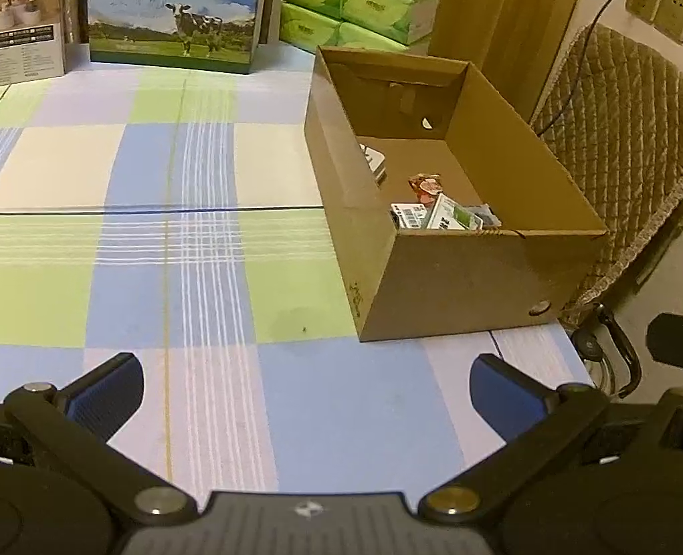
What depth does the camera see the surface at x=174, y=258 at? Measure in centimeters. 45.8
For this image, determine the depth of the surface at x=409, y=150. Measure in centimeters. 65.5
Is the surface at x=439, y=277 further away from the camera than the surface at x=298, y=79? no
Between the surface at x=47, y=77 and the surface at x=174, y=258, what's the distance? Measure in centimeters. 44.2
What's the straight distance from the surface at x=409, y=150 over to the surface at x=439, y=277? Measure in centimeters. 31.8
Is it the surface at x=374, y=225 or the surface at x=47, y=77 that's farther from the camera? surface at x=47, y=77
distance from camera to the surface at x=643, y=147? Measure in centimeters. 76.3
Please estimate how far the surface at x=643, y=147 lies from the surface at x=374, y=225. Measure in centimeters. 67.4
